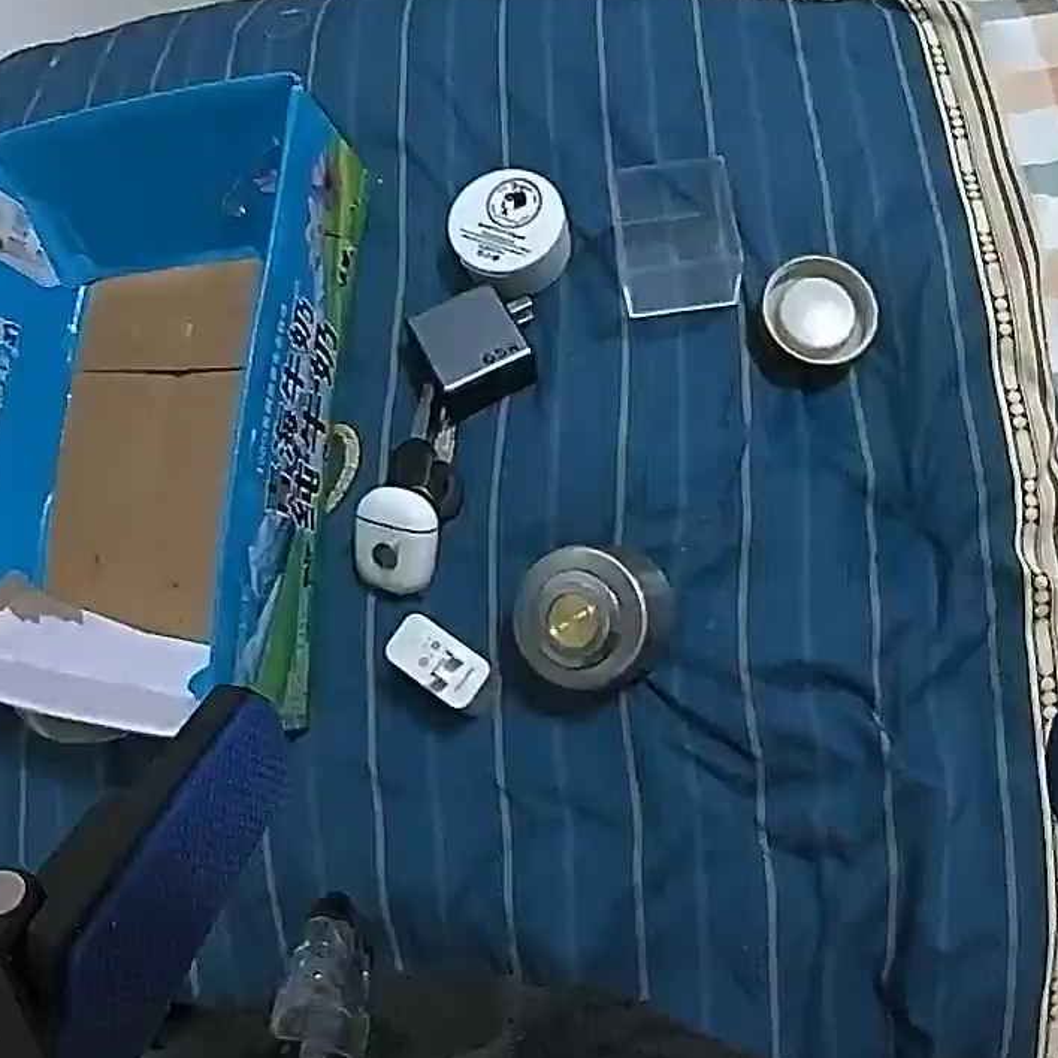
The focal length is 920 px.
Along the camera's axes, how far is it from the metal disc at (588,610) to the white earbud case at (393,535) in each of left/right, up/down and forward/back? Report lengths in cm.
10.3 cm left; 3.1 cm up; 2.6 cm forward
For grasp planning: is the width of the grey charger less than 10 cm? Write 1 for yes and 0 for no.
1
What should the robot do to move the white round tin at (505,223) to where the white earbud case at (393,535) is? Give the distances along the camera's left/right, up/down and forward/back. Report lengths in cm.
4.9 cm left; 17.2 cm down; 5.6 cm back
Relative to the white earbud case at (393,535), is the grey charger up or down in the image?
up
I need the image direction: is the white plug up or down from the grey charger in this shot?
down
